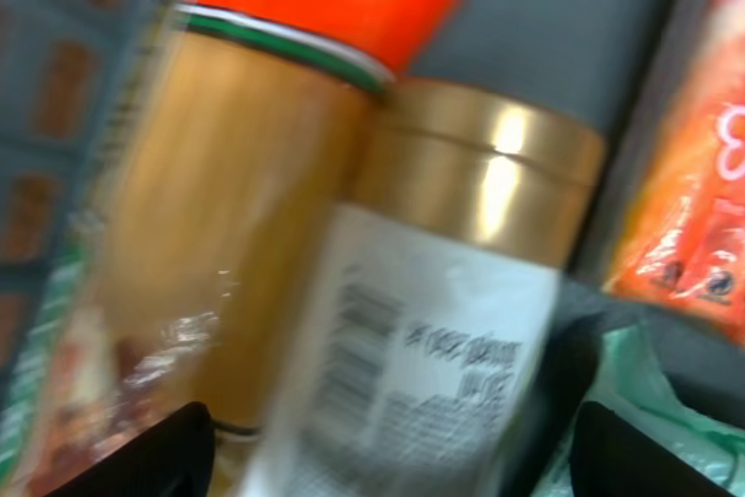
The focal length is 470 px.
1. Looking at the gripper, is the orange-capped container seen at x=310, y=23 off to its left or its right?
left
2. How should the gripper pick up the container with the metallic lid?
Close the fingers around its labelled body rather than the lid, with a firm but gentle grip since it may be glass.
3. What lateral offset separates the orange packet seen at x=744, y=160 from the gripper's fingertips? Roughly is fine.
6 centimetres to the right
4. Determine the axial distance between the fingertips and the orange-capped container seen at x=310, y=23. Roughly is fine.
around 3 centimetres
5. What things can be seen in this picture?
There is a container with a gold cap and white label, a tan container with an orange-red cap, an orange packet, a crinkled green wrapper, and two dark gripper fingertips.
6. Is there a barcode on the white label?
Yes, a blurry barcode is visible on the white label.
7. Robot, is the jar seen at x=428, y=290 under 1.6 centimetres from your finger tips? Reply YES or NO.
NO
